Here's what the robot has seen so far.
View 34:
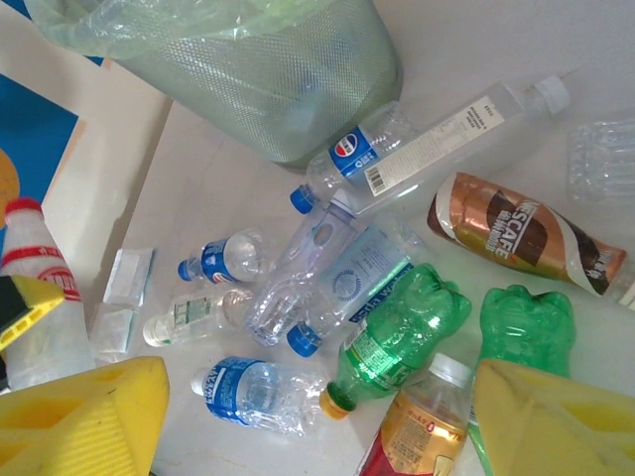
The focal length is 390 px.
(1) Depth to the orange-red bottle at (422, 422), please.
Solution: 27.6 centimetres.
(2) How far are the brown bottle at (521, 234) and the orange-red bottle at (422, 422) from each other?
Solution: 15.3 centimetres.
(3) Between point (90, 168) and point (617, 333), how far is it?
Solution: 80.3 centimetres.
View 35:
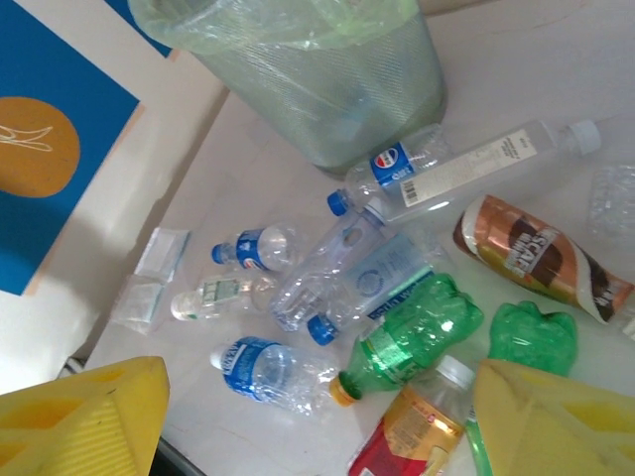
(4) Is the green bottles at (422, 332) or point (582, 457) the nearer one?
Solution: Point (582, 457).
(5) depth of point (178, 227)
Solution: 72.2 centimetres.
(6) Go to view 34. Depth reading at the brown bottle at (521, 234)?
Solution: 28.2 centimetres.
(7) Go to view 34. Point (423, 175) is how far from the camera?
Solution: 34.8 centimetres.
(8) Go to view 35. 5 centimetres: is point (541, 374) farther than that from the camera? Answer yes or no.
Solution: Yes.
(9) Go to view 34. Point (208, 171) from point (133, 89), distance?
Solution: 30.8 centimetres.
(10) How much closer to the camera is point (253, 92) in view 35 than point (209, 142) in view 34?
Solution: 25.8 centimetres.
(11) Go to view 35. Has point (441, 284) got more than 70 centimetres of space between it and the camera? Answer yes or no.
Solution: No.
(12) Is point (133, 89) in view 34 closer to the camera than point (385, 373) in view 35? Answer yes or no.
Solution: No.
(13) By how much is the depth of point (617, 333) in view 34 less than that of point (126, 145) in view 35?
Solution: 47.8 centimetres.
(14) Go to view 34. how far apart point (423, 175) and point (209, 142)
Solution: 43.4 centimetres.
